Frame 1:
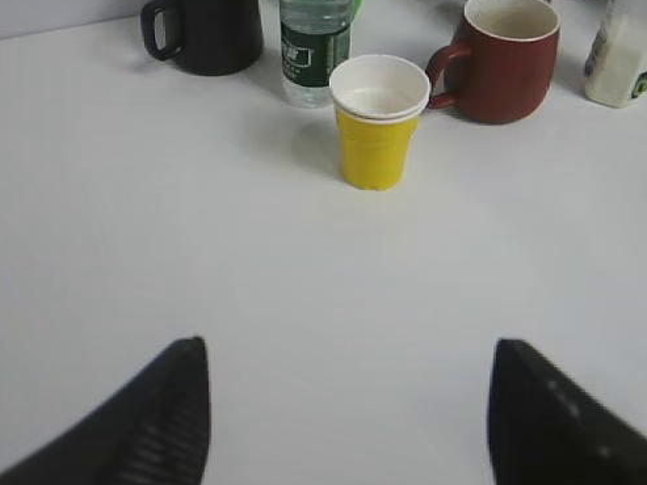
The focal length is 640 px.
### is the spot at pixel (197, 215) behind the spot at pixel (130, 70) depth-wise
No

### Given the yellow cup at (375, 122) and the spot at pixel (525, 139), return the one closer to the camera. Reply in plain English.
Looks like the yellow cup at (375, 122).

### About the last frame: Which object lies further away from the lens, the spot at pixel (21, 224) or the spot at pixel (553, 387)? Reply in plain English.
The spot at pixel (21, 224) is the farther one.

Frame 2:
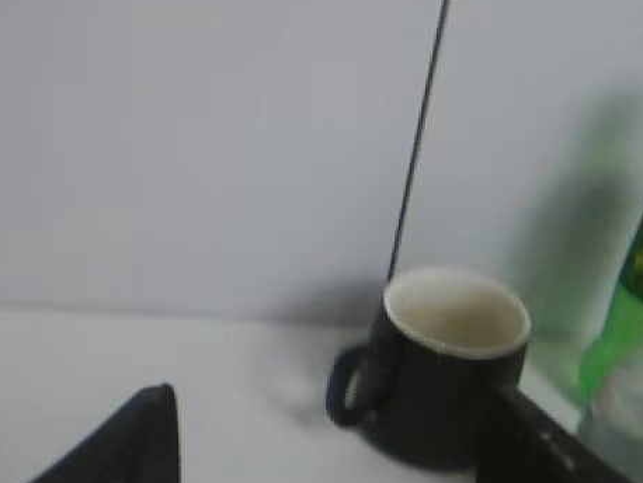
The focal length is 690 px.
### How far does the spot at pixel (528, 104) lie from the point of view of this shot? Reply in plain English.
It's 41.0 cm away.

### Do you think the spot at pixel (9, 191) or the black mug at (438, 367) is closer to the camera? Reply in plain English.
The closer one is the black mug at (438, 367).

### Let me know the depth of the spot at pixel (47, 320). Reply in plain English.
Roughly 44.9 cm.

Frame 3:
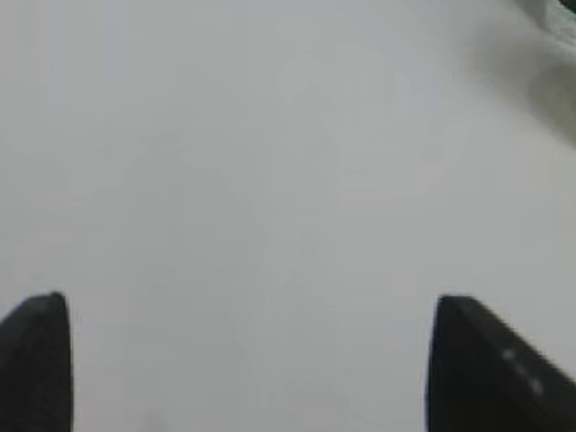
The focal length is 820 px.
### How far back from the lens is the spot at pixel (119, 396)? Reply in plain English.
That's 36.8 cm.

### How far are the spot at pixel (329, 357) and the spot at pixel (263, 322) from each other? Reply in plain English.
About 3.4 cm.

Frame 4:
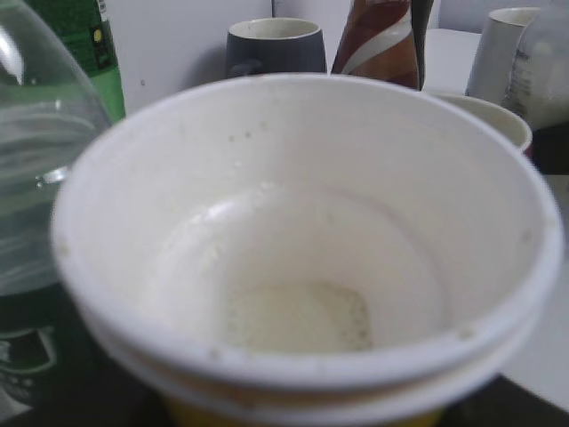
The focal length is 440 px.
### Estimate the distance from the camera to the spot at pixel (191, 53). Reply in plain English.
The spot at pixel (191, 53) sits about 39.1 cm away.

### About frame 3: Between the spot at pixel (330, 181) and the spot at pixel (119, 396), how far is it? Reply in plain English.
That's roughly 16.1 cm.

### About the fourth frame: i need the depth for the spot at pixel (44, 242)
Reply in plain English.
Its depth is about 11.9 cm.

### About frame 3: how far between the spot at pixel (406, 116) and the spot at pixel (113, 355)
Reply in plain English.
They're about 22.0 cm apart.

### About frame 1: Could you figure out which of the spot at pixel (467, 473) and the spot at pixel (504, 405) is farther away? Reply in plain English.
I think the spot at pixel (467, 473).

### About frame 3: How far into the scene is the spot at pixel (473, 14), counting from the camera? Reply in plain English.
Around 55.0 cm.

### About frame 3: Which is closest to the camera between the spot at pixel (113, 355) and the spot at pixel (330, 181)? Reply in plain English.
The spot at pixel (113, 355) sits closer.

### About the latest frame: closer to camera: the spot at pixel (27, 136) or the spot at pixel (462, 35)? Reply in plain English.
The spot at pixel (27, 136) is the nearer one.

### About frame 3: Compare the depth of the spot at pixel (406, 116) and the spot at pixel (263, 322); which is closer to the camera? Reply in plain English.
The spot at pixel (263, 322) is the nearer one.

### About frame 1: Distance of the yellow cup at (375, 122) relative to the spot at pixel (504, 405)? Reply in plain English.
It's about 33.9 cm.

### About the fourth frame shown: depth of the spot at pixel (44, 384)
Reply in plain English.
It's roughly 13.8 cm from the lens.

